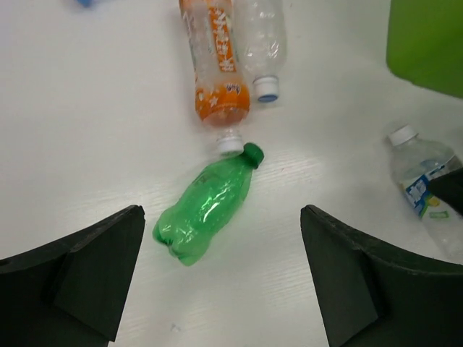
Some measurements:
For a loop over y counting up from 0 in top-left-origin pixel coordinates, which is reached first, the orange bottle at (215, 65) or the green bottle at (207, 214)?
the orange bottle
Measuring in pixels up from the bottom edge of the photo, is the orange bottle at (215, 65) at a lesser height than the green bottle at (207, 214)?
no
